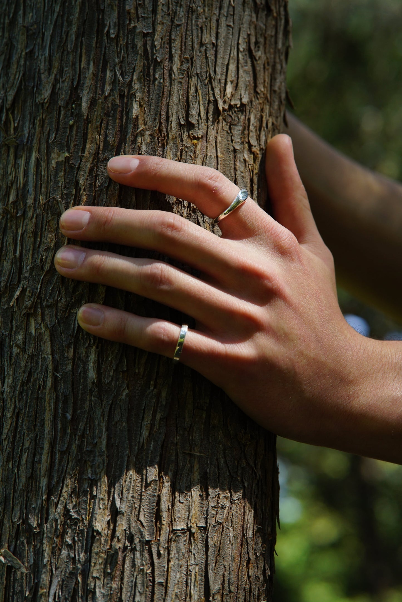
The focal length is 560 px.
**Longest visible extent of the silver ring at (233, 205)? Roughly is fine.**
21 mm.

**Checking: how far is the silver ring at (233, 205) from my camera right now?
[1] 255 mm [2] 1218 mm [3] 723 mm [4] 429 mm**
1

